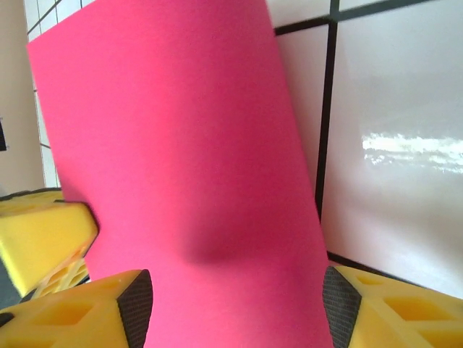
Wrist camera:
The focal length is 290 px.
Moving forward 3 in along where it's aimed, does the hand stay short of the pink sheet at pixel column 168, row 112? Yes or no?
No

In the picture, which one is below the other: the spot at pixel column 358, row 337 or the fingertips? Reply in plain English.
The spot at pixel column 358, row 337 appears below the fingertips in the picture.

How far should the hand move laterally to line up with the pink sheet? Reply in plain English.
Just about 1.0 in left.

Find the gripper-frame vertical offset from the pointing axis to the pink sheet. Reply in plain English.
You need 1.8 in up.

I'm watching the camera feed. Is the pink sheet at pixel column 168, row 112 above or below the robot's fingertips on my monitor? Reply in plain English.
The pink sheet at pixel column 168, row 112 appears above the robot's fingertips in the image.

